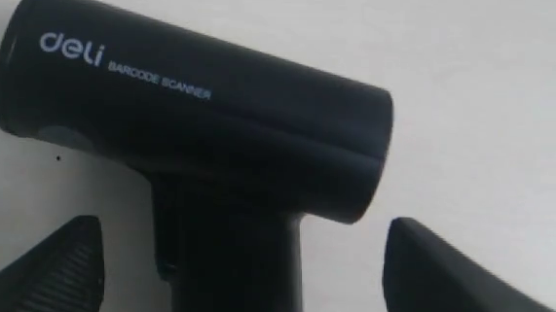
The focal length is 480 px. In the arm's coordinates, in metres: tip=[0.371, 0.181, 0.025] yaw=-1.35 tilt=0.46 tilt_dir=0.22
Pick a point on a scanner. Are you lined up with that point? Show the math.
Scanner: pixel (195, 121)
Spot straight below the gripper: (248, 250)
Error right in the picture ≈ -0.013 m
Error up in the picture ≈ 0.032 m
Picture right, in the arm's axes = (cos(yaw), sin(yaw)) = (cos(-1.35), sin(-1.35)) = (0.219, -0.976)
Picture up, in the arm's axes = (-sin(yaw), cos(yaw)) = (0.976, 0.219)
Move = error right × picture right + error up × picture up = -0.013 × (0.219, -0.976) + 0.032 × (0.976, 0.219) = (0.028, 0.020) m
Target = tip + move = (0.371, 0.181) + (0.028, 0.020) = (0.399, 0.201) m
Distance to move = √(0.028² + 0.020²) = 0.034 m
Lined up (within 0.02 m)? 0.034 ≥ 0.02, so no
